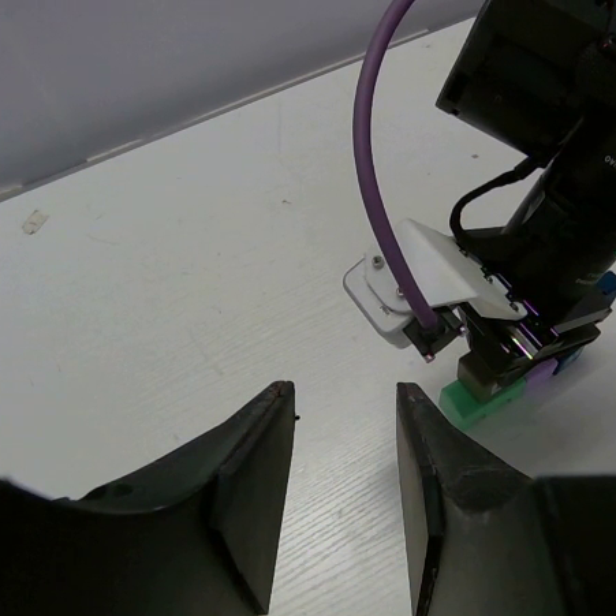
### Trimming one side off the image so that the green block @ (459, 406) stays in, which side goes, the right or left?
left

### To open up the sideways distance to the green block @ (459, 406), should the arm shift right or left as seen by the wrist camera?
left

